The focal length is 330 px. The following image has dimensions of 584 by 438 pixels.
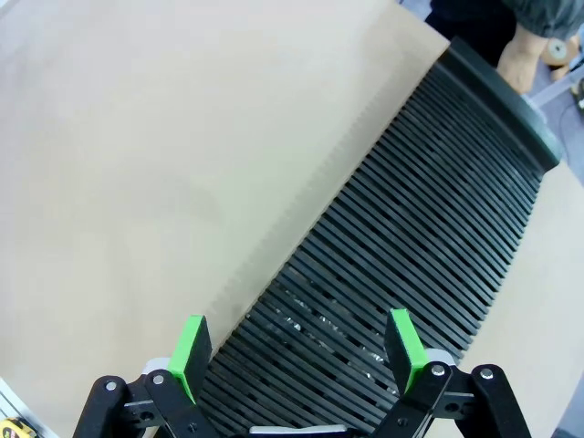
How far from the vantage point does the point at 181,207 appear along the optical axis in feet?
0.82

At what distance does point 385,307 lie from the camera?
0.788ft

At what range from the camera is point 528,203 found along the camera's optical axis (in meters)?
0.28

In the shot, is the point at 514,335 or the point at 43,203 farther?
the point at 514,335

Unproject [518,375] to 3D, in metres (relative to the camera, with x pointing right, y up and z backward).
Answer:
(0.240, -0.158, -0.264)

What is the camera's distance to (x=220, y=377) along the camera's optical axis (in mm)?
217

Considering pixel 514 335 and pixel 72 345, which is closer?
pixel 72 345

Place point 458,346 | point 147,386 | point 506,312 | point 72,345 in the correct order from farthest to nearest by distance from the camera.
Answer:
point 506,312
point 458,346
point 72,345
point 147,386

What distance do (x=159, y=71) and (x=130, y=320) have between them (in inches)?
8.72

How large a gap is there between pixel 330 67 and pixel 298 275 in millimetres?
200

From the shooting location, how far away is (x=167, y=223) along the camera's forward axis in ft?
0.81

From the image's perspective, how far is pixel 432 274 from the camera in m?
0.25

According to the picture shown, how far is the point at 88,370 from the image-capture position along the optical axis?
217 millimetres

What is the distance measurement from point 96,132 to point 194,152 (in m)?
0.10

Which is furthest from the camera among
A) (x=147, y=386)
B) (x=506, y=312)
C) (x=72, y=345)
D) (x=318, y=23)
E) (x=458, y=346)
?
(x=318, y=23)

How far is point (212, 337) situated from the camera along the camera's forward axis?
0.782ft

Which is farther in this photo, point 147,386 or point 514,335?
point 514,335

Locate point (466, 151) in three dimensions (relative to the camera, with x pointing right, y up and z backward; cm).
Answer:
(16.3, 7.1, -27.3)

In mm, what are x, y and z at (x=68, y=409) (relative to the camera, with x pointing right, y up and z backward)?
(-196, -160, -208)

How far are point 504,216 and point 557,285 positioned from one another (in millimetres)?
131

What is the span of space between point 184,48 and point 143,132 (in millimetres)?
96

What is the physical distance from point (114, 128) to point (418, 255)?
281 mm

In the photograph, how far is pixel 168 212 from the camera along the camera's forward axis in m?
0.25
